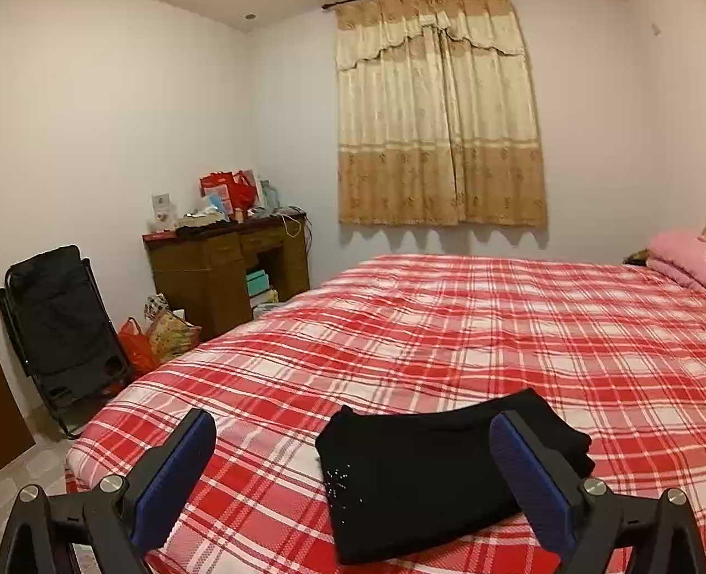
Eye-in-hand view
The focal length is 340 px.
Between the spot at 293,182 and the spot at 106,225, the lens is nearest to the spot at 106,225.
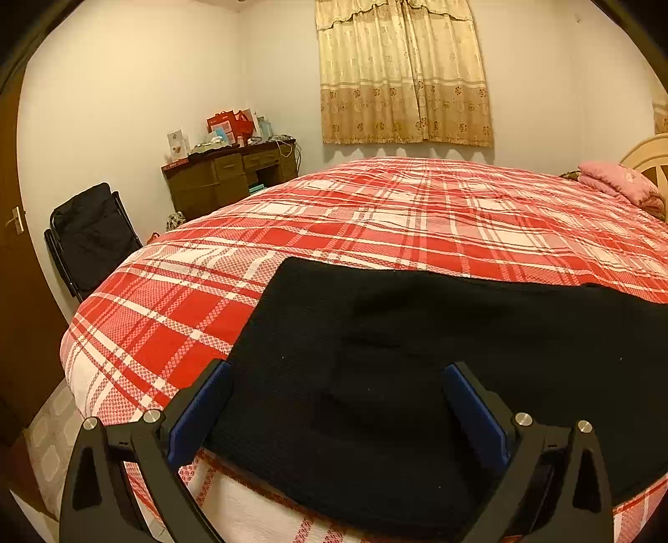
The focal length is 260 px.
Between the spot at 417,355 and the spot at 462,260, the lens is nearest to the spot at 417,355.
